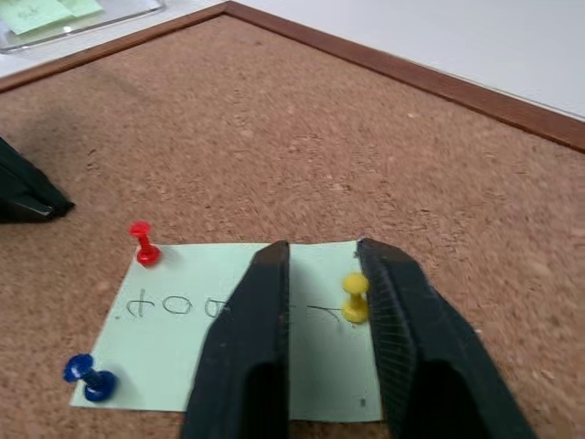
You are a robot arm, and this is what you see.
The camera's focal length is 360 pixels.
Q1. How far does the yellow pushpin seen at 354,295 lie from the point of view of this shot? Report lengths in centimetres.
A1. about 9.3 centimetres

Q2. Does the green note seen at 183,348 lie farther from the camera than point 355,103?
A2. no

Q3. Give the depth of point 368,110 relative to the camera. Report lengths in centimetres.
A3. about 16.6 centimetres

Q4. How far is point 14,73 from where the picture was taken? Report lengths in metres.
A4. about 0.218 metres

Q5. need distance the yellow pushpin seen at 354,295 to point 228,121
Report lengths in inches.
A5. about 4.4 inches

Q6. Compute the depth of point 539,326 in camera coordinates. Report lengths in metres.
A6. about 0.092 metres

